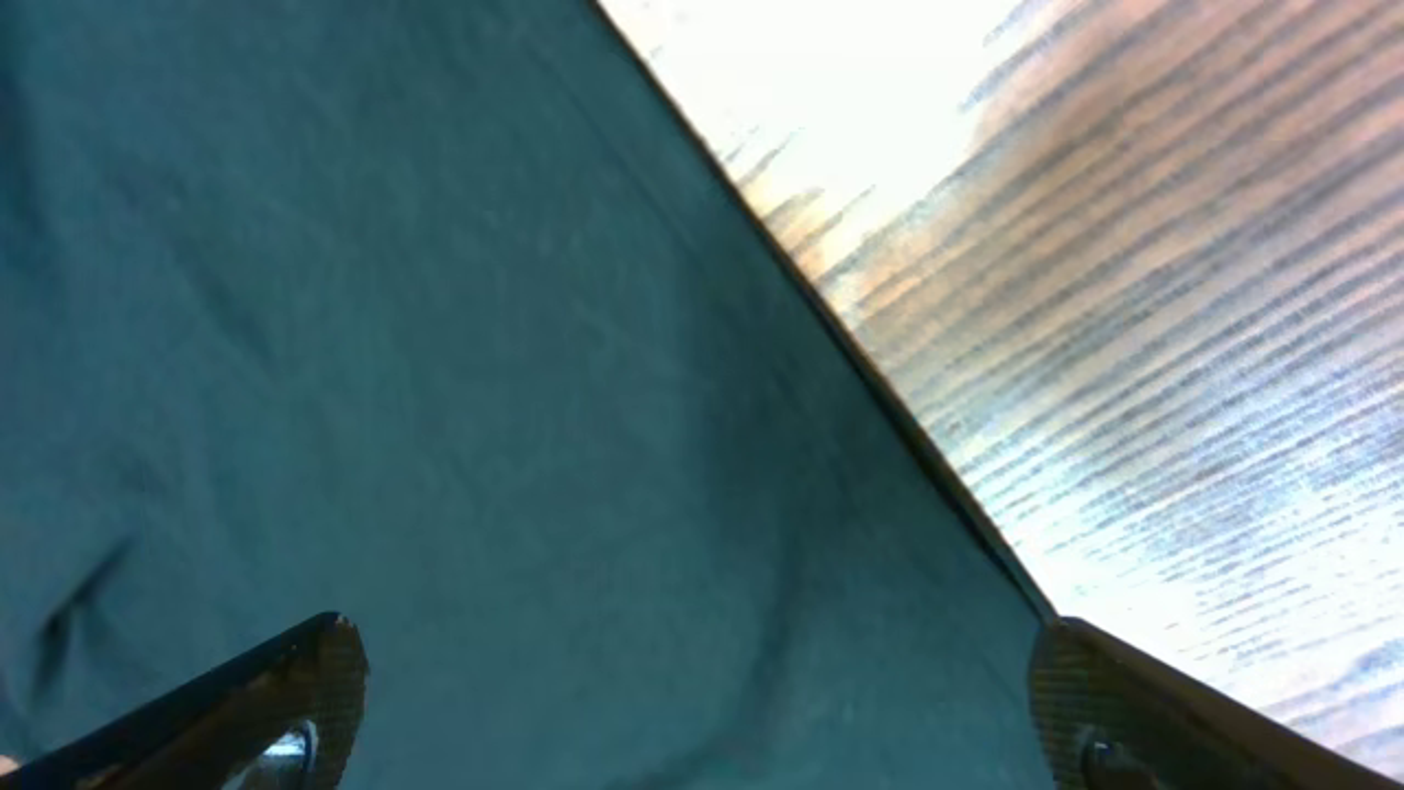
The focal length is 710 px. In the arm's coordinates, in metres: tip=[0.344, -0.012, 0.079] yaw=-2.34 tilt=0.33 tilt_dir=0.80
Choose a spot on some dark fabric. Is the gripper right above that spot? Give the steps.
Dark fabric: at (431, 387)
Going straight down, the gripper lands at: (815, 394)
Gap right in the image: about -0.114 m
Gap up in the image: about -0.016 m
Image right, in the arm's axes = (cos(yaw), sin(yaw)) = (cos(-2.34), sin(-2.34)) = (-0.696, -0.718)
Image up, in the arm's axes = (-sin(yaw), cos(yaw)) = (0.718, -0.696)
Move = gap right * image right + gap up * image up = -0.114 * (-0.696, -0.718) + (-0.016) * (0.718, -0.696) = (0.068, 0.093) m
Goal = tip + move = (0.344, -0.012) + (0.068, 0.093) = (0.412, 0.081) m
Length of the move = sqrt(0.068^2 + 0.093^2) = 0.115 m
Lined up (within 0.02 m)? 0.115 >= 0.02, so no
